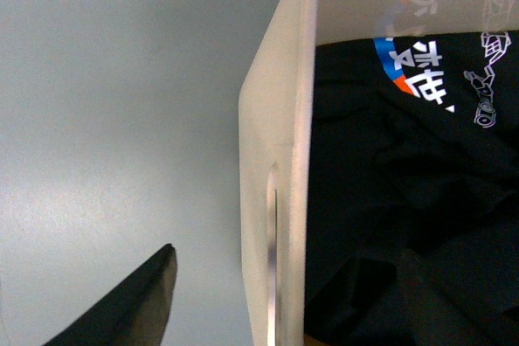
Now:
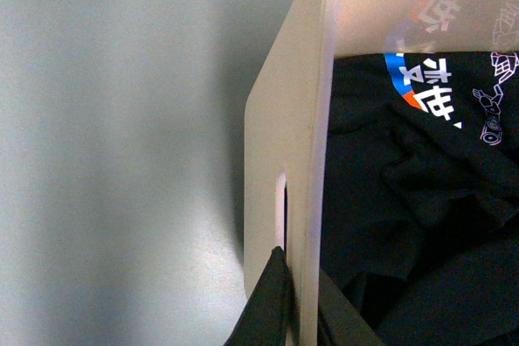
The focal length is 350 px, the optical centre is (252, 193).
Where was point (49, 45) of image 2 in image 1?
out of view
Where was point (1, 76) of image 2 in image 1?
out of view
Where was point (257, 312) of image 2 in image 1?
on the gripper
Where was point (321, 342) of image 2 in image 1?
on the gripper
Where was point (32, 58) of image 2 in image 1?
out of view
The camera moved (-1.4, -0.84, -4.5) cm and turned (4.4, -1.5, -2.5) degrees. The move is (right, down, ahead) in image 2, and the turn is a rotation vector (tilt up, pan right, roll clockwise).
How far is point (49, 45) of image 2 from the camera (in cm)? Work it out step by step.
In image 1: out of view, so can't triangulate
Depth by eye: about 31.5 cm
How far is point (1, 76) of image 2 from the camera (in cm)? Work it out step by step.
In image 1: out of view, so can't triangulate
Depth by eye: about 31.2 cm
